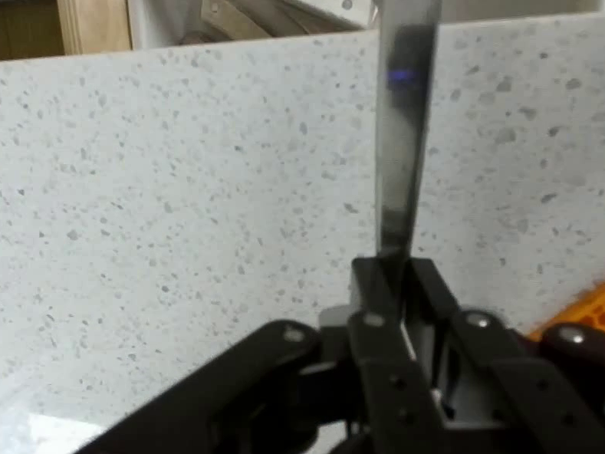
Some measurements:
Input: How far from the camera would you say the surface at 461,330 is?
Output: The camera is 5.0in from the surface at 461,330.
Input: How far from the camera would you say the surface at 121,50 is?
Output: The camera is 12.5in from the surface at 121,50.
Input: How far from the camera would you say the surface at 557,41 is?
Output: The camera is 6.4in from the surface at 557,41.
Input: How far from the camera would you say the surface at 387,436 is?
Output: The camera is 3.3in from the surface at 387,436.
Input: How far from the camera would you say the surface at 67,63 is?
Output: The camera is 8.3in from the surface at 67,63.
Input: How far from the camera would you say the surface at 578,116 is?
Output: The camera is 6.5in from the surface at 578,116.
